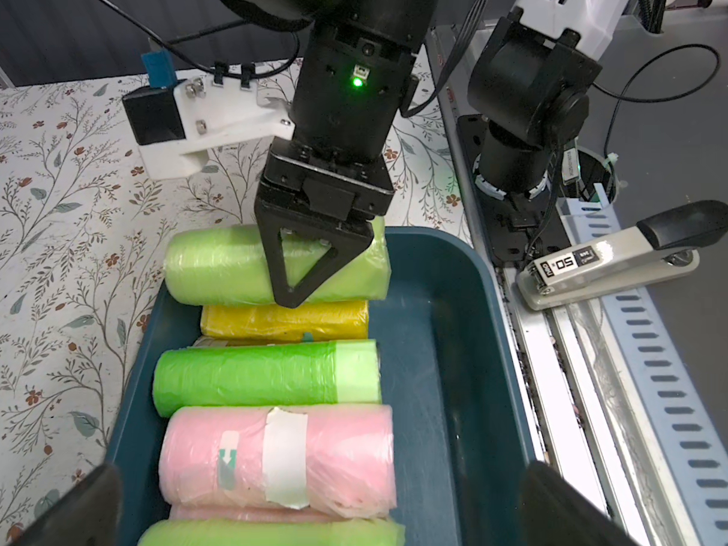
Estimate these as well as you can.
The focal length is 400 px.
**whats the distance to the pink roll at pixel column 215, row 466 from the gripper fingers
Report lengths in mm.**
148

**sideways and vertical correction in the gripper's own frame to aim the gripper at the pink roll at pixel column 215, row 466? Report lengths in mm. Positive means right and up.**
(-55, -108)

